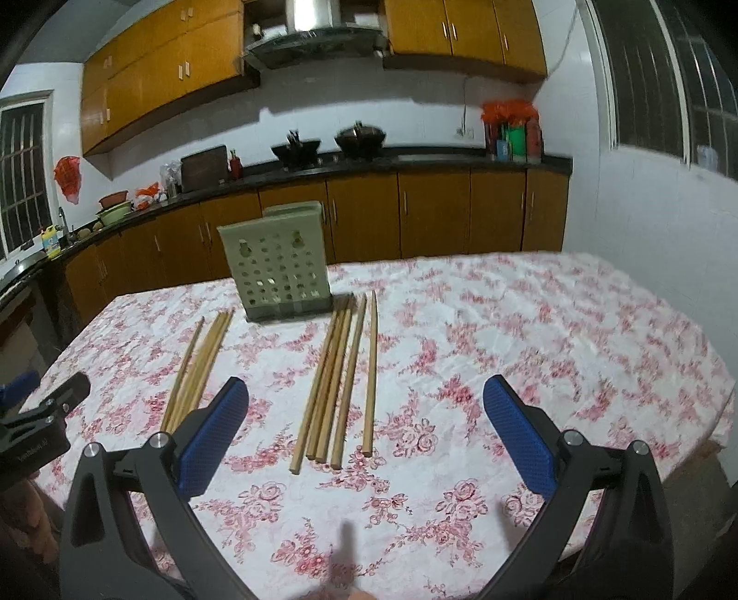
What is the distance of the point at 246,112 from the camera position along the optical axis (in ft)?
5.294

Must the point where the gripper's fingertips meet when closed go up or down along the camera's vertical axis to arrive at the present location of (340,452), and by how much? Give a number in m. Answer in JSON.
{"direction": "down", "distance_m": 0.087}

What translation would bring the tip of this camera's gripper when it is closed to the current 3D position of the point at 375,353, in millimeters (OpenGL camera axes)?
(8, -22, -187)

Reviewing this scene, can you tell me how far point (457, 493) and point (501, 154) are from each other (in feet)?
6.676

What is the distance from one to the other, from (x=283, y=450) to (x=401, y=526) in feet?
0.383

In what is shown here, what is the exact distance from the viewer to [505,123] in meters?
1.562

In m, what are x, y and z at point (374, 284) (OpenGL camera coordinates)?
(0.012, 0.028, -0.465)

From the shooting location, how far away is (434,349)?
312 mm

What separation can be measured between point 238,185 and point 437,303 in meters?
1.442

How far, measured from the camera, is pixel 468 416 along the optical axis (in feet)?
0.743

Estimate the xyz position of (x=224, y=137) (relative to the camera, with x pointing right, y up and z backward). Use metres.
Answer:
(-1.079, 1.234, -1.684)

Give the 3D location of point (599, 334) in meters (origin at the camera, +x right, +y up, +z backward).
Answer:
(0.318, -0.045, -0.289)

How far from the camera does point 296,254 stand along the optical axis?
14.03 inches

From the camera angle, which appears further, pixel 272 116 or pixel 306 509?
pixel 272 116

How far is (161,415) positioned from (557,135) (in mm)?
2315

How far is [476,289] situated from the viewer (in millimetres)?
432

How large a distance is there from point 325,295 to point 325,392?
0.525 ft

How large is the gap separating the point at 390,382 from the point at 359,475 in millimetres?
105

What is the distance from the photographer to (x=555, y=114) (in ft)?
4.344

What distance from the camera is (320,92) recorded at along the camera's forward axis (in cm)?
159.8

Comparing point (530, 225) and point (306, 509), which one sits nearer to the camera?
point (306, 509)

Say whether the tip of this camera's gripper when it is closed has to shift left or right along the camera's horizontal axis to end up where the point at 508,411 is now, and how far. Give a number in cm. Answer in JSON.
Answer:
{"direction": "right", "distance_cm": 5.1}

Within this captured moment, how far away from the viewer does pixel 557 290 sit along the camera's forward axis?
40.6 centimetres

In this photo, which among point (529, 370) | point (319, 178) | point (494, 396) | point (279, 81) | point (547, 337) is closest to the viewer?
point (494, 396)

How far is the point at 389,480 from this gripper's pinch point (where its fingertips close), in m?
0.114

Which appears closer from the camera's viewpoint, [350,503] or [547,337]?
[350,503]

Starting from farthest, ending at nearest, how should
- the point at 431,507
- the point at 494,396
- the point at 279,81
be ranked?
the point at 279,81
the point at 431,507
the point at 494,396
